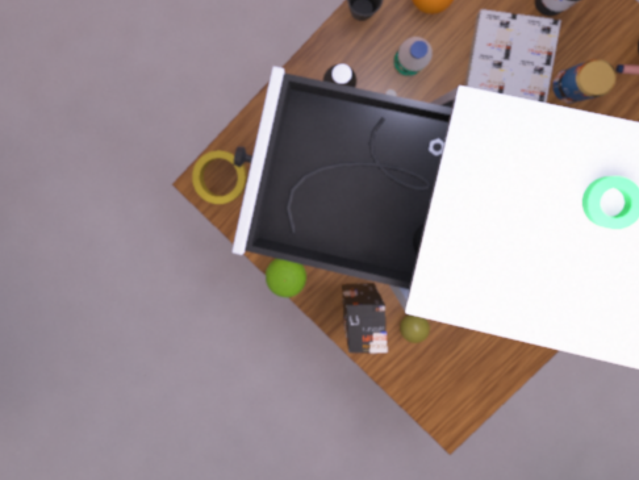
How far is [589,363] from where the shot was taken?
2049mm

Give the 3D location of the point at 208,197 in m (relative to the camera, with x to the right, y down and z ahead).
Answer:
(-0.218, -0.083, 1.256)

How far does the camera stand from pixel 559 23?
124.2cm

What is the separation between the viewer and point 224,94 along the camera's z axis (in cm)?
194.8

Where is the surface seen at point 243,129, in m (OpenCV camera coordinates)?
(-0.153, -0.222, 1.288)

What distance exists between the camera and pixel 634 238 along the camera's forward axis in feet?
2.513

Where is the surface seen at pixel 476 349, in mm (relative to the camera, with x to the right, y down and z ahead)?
(303, 210, 1342)

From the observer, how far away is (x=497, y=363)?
52.96 inches

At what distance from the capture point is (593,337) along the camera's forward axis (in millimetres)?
778

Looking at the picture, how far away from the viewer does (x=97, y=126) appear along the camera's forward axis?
1.956m

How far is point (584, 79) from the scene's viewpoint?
1.164 m

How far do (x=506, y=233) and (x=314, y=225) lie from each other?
25.2 centimetres

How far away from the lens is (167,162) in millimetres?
1971

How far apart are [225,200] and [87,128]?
925 mm
